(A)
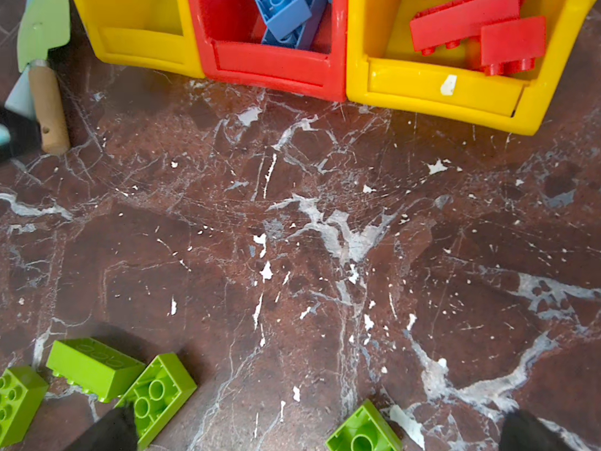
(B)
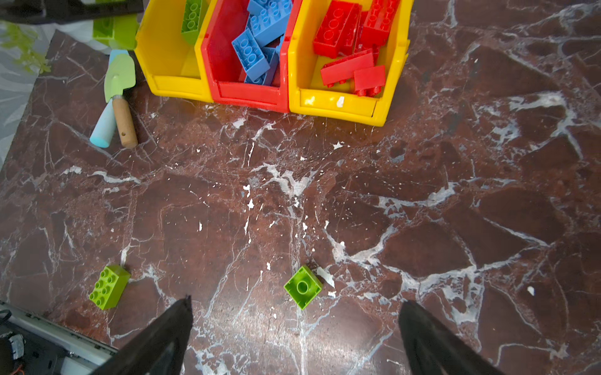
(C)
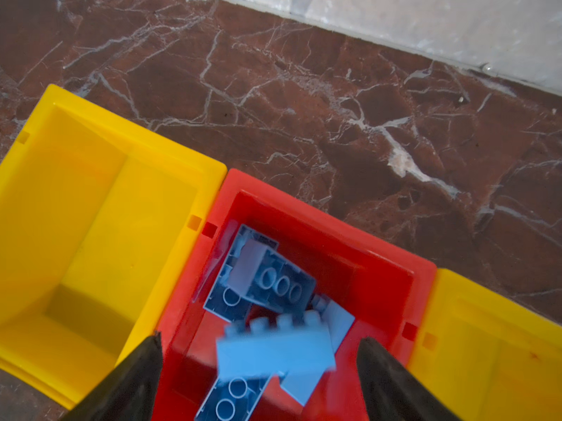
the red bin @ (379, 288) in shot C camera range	155mm
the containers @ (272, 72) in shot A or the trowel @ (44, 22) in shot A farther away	The trowel
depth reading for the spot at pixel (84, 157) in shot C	160mm
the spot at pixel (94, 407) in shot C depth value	55mm
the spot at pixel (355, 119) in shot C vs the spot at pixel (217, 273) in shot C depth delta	61mm
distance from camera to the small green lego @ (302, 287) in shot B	245mm
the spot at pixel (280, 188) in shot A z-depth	292mm
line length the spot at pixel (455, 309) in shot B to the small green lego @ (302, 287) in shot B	161mm
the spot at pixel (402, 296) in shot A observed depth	248mm
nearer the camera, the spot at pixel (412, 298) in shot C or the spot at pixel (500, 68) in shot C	The spot at pixel (412, 298) in shot C
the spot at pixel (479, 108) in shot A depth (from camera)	219mm
